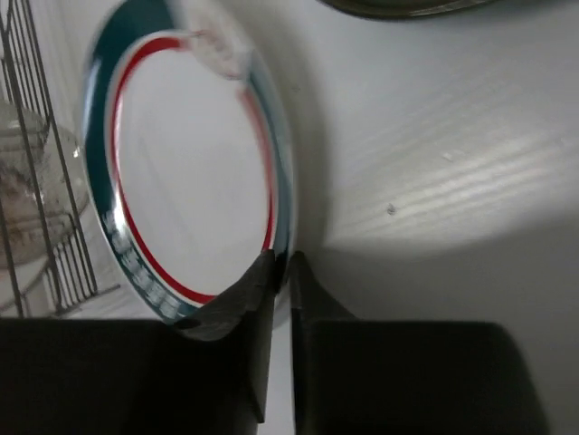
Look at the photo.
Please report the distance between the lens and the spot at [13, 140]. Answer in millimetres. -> roughly 316 mm
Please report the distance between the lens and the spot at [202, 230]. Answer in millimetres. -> roughly 191 mm
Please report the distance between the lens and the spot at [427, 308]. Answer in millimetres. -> roughly 111 mm
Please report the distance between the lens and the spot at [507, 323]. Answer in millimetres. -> roughly 95 mm
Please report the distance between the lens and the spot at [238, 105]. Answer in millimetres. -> roughly 155 mm
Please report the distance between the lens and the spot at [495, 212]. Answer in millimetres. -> roughly 94 mm
